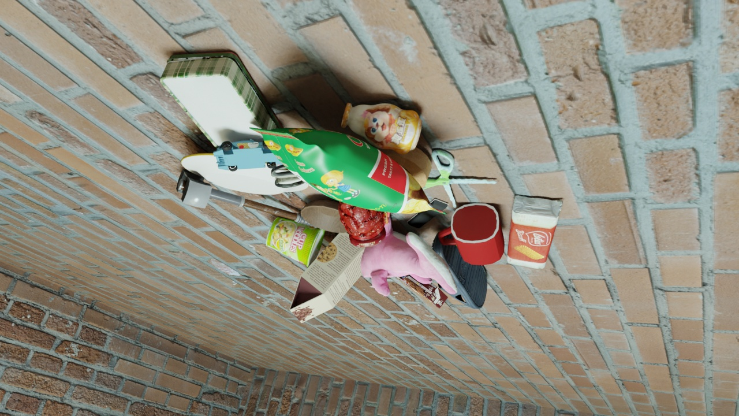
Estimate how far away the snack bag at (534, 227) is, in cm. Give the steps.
Opposite edges: (538, 196), (526, 267)
Physical size ≈ 13.1 cm
Size in the image = sqrt((538 - 526)^2 + (267 - 196)^2) = 72 px
Focal length ≈ 530 px
Depth = focal length * physical size / size in the image = 530 * 13.1 / 72 = 96.4 cm
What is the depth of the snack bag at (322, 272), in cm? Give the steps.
Opposite edges: (363, 247), (299, 321)
Physical size ≈ 21.5 cm
Size in the image = sqrt((363 - 299)^2 + (321 - 247)^2) = 98 px
Depth = focal length * physical size / size in the image = 530 * 21.5 / 98 = 116.3 cm
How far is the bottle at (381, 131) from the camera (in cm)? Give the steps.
Opposite edges: (343, 114), (419, 135)
Physical size ≈ 11.1 cm
Size in the image = sqrt((419 - 343)^2 + (135 - 114)^2) = 79 px
Depth = focal length * physical size / size in the image = 530 * 11.1 / 79 = 74.5 cm
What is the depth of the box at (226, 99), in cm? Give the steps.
Opposite edges: (188, 53), (246, 139)
Physical size ≈ 15.8 cm
Size in the image = sqrt((246 - 188)^2 + (139 - 53)^2) = 104 px
Depth = focal length * physical size / size in the image = 530 * 15.8 / 104 = 80.5 cm
